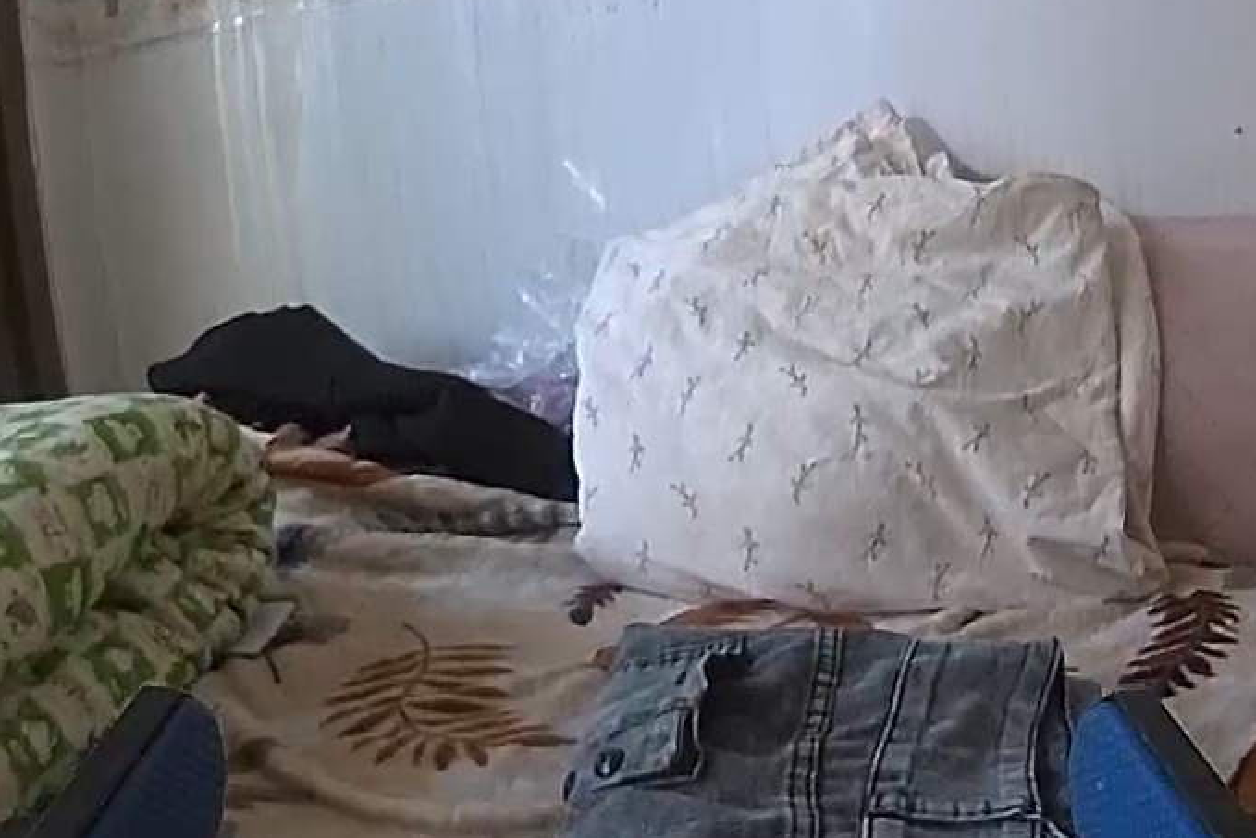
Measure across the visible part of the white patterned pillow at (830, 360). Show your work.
Real size: about 40.4 cm
Endpoints: (580, 367), (1157, 353)
Size in pixels = sqrt((1157 - 580)^2 + (367 - 353)^2) = 577 px
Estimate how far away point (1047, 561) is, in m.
0.645
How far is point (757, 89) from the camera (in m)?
1.050
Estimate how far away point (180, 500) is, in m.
0.635
